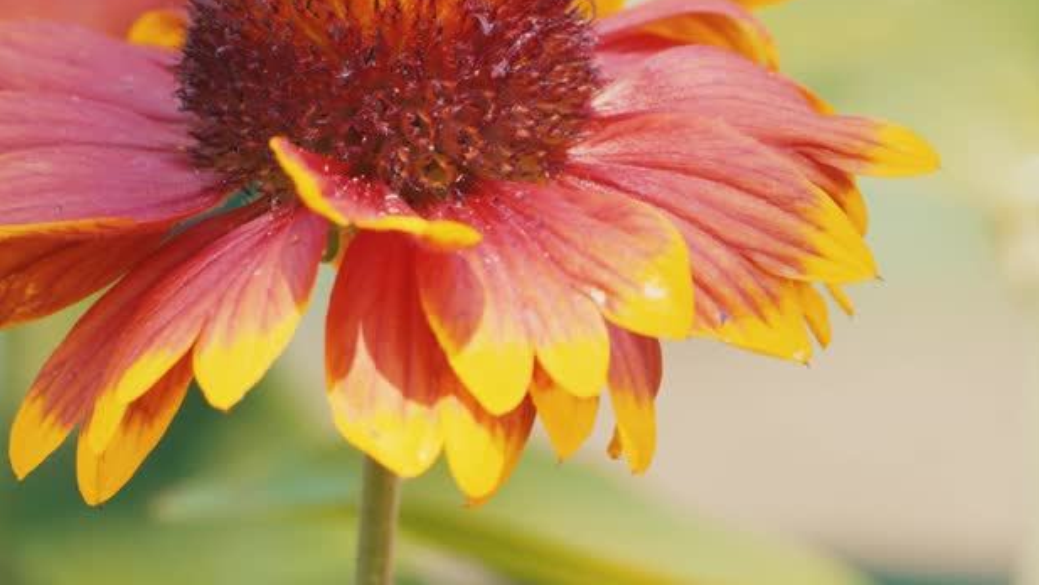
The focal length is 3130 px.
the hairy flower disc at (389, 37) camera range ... 0.20 metres
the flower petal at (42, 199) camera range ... 0.19 metres
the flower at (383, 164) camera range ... 0.20 metres
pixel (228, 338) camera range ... 0.18 metres
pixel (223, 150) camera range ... 0.20 metres
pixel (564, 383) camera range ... 0.17 metres
